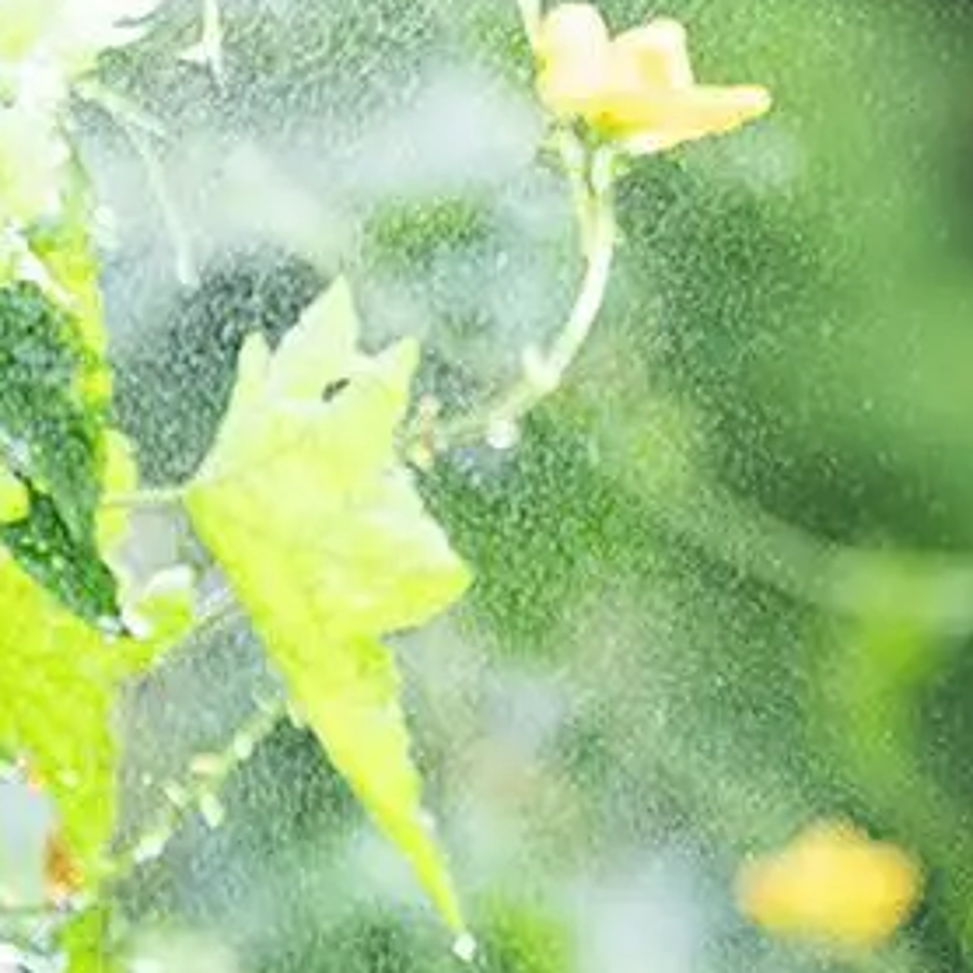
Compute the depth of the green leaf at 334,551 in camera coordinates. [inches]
72.3 in
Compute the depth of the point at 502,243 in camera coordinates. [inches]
94.6 in
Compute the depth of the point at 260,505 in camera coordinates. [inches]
72.0 in
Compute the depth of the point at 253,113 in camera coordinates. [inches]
91.9 in
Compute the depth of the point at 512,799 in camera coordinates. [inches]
106.1 in
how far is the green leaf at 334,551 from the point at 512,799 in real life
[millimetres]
870 mm
